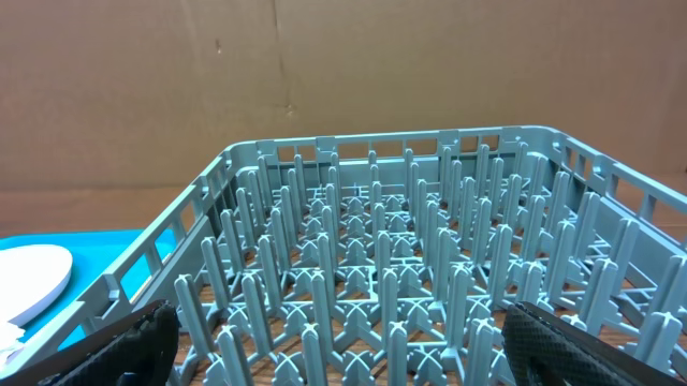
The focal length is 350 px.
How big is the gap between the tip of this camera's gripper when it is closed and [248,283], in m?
0.180

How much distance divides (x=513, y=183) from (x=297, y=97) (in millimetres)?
356

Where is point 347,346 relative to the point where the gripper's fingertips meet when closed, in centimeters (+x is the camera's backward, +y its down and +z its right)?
(-20.7, 10.0, 0.6)

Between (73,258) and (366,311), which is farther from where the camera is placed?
(73,258)

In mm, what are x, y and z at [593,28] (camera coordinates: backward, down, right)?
(-506, -240, 371)

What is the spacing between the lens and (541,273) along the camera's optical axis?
25.6 centimetres

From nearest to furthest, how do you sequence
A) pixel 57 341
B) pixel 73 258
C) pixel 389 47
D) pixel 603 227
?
pixel 57 341
pixel 603 227
pixel 73 258
pixel 389 47

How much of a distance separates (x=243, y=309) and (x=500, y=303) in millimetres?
241

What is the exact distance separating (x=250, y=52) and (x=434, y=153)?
1.106ft

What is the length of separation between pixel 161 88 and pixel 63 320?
475 mm

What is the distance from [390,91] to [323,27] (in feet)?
0.471

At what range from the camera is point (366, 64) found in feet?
1.812

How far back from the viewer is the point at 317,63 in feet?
1.827

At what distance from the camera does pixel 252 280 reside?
0.257m

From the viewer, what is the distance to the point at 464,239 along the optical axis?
0.432 m

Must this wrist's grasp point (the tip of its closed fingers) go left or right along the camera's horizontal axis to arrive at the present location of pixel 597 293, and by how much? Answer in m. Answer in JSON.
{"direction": "right", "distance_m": 0.194}

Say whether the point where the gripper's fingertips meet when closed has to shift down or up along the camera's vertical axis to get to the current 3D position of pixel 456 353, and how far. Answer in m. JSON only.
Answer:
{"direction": "down", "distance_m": 0.094}

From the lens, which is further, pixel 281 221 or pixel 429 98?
pixel 429 98

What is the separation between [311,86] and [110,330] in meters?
0.540

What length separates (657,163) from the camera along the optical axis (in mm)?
578

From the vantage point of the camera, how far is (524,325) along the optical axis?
8.5 cm

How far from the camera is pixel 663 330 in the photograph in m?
0.226

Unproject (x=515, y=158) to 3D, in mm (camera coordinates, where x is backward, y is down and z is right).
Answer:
(-522, -50, 264)

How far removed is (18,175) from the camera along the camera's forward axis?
0.700m

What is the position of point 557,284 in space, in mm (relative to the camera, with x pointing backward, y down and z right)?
(-317, 85, 199)

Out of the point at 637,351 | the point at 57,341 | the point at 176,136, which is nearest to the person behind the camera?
the point at 57,341

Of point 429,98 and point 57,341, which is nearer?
point 57,341
